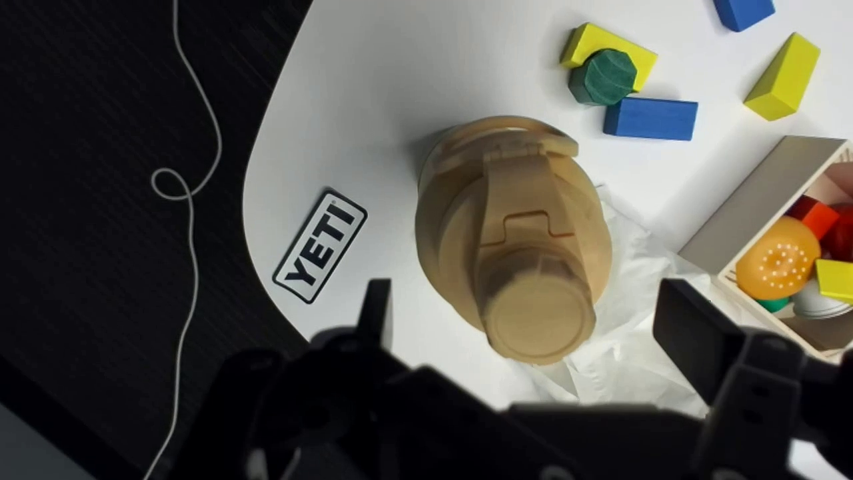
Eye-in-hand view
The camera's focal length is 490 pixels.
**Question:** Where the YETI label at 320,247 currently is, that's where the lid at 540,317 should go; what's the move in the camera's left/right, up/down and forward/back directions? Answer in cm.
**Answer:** 13.5 to the left, 2.0 up, 26.7 forward

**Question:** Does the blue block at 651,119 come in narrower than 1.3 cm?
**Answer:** no

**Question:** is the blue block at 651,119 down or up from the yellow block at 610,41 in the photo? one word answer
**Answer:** down

